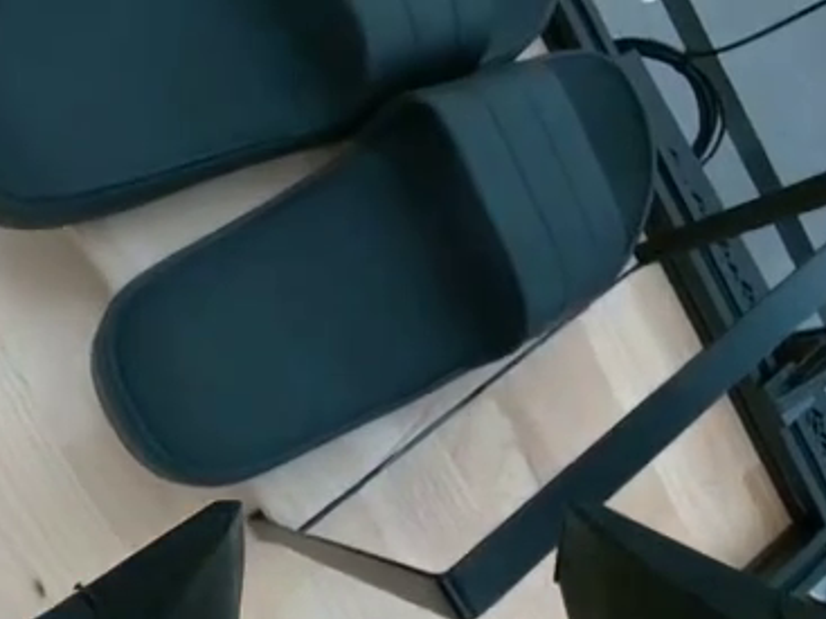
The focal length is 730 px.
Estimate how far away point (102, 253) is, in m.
0.254
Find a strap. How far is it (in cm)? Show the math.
Location: (507, 111)
Edges: (484, 72), (591, 295)
Span in pixels = sqrt((591 - 484)**2 + (295 - 72)**2) = 247 px
Physical span ~ 8.4 cm
Depth = focal length * physical span / span in pixels = 730 * 8.4 / 247 = 24.8 cm
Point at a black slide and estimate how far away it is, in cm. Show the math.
Location: (451, 241)
Edges: (323, 171), (445, 382)
Span in pixels = sqrt((445 - 323)**2 + (382 - 171)**2) = 244 px
Physical span ~ 8.4 cm
Depth = focal length * physical span / span in pixels = 730 * 8.4 / 244 = 25.1 cm
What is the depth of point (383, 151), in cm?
24.8
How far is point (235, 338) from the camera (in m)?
0.241
